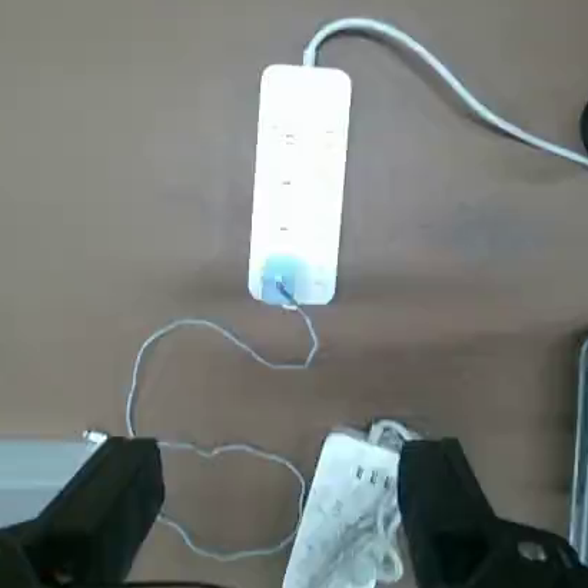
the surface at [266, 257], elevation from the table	0.7 inches
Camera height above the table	20.7 inches
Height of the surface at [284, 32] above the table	0.0 inches
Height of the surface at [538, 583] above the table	17.7 inches
